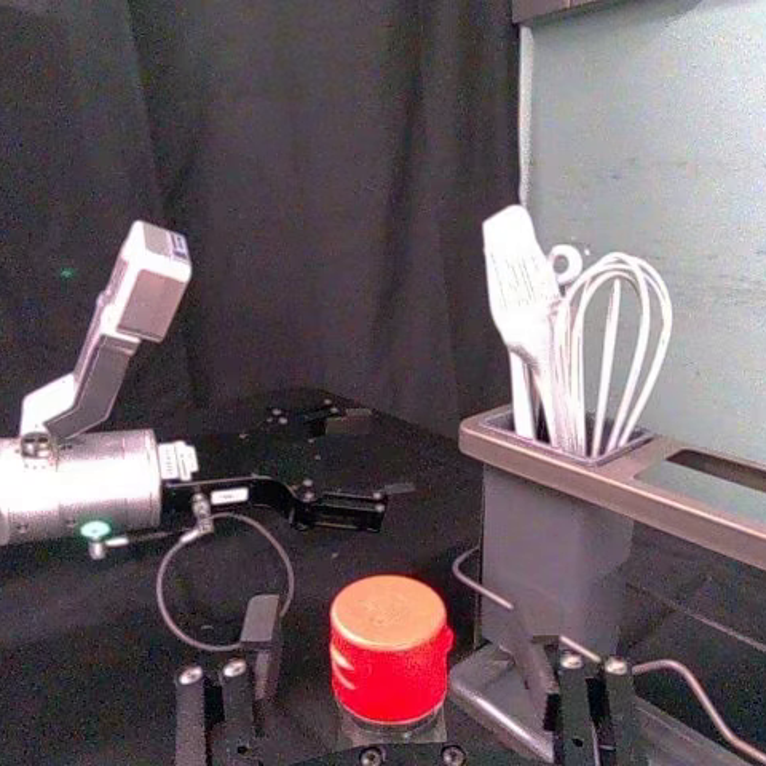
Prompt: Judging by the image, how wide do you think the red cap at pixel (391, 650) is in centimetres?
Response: ~3.0 cm.

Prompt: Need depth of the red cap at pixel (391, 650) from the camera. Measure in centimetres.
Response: ~14.5 cm.

